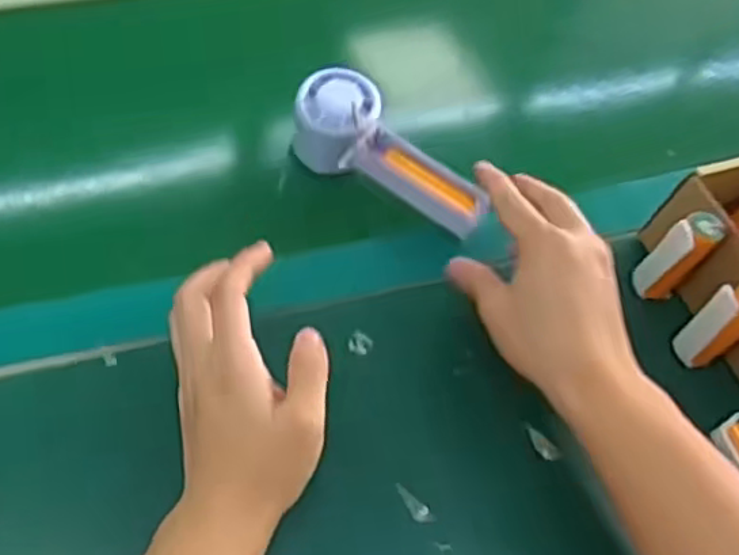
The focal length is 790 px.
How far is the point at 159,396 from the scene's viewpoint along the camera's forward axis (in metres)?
0.47

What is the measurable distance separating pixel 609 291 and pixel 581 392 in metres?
0.06

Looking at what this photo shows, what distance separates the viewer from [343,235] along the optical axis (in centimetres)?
63.2

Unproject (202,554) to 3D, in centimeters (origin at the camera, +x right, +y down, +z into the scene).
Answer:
(-8.0, 12.8, 36.7)

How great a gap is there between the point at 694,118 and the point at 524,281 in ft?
1.00

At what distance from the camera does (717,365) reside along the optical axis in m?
0.56

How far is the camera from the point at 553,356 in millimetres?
452

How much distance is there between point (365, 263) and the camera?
0.64 metres

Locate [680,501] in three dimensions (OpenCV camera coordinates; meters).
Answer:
(0.136, 0.101, 0.407)

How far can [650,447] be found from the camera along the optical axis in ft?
1.38

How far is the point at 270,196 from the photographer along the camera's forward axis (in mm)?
628

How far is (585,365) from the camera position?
1.463 ft

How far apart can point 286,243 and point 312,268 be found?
0.03 m

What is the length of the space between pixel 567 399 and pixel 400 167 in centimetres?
20.1

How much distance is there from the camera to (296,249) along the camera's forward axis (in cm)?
63.2

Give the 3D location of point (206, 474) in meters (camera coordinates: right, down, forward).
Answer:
(-0.082, 0.095, 0.383)
